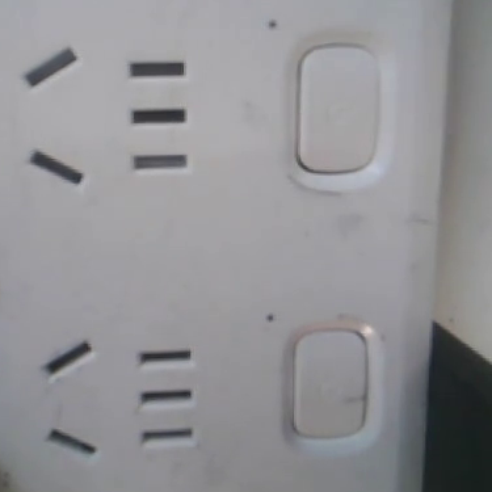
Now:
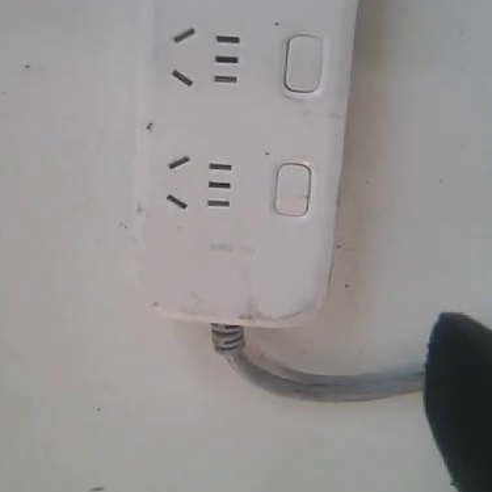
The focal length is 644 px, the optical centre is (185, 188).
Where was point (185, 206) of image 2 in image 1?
[92, 450]
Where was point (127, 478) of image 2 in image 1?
out of view
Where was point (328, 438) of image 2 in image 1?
out of view
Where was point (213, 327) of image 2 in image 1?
out of view
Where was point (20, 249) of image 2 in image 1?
out of view
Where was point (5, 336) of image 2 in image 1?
out of view
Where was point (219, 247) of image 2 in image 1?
out of view
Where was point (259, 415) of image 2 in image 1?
out of view
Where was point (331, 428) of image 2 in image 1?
out of view
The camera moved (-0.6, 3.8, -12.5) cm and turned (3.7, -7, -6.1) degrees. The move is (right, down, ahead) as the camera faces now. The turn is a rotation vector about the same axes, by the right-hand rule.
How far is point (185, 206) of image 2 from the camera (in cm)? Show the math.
In image 1: (92, 450)
Lens distortion: small
Without the rotation = (92, 450) rotated by (-3.7, 7, 6.1) degrees = (140, 489)
Disparity in y = 489 − 206 = 283 px
Pixels from centre = 489 − 188 = 301 px
Depth = (focal length × move down − pixels from centre × move ahead) / disparity = (644 × 3.8 − 301 × (-12.5)) / 283 = (2447.2 − (-3762.5)) / 283 = 6209.7 / 283 = 21.9 cm
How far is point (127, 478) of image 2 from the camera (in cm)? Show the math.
In image 1: out of view, so can't triangulate
Depth by eye ≈ 27.2 cm
